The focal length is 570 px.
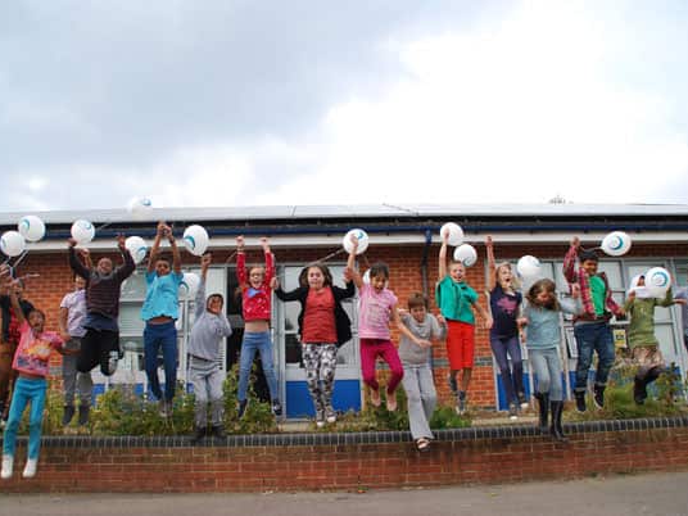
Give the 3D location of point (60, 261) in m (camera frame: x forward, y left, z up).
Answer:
(9.07, 4.51, -0.05)

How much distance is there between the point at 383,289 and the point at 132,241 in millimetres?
2881

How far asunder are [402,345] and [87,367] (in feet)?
10.4

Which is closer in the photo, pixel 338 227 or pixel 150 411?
pixel 150 411

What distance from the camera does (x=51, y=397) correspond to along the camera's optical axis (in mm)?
6067

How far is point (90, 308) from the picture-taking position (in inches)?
230

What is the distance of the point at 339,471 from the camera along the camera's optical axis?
5.18 metres

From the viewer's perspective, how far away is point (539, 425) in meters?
5.50

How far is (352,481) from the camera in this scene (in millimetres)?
5163

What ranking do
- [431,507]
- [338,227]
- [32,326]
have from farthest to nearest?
[338,227] → [32,326] → [431,507]

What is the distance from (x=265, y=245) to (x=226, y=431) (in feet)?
6.20

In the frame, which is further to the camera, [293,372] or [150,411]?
[293,372]

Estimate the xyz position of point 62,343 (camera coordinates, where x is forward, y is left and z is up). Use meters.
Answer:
(5.41, 2.68, -0.81)

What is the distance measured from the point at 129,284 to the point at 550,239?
6.68m

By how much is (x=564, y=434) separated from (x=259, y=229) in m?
5.03

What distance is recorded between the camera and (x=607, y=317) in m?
6.16

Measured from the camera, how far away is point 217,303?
5893 millimetres

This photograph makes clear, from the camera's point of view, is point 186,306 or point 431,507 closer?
point 431,507

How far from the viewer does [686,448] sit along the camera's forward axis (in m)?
5.77

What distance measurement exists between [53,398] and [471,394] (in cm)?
566

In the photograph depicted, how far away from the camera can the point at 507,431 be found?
5411mm

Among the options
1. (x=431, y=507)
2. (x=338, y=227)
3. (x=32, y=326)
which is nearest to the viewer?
(x=431, y=507)

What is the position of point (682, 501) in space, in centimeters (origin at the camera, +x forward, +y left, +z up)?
(452, -263, -189)
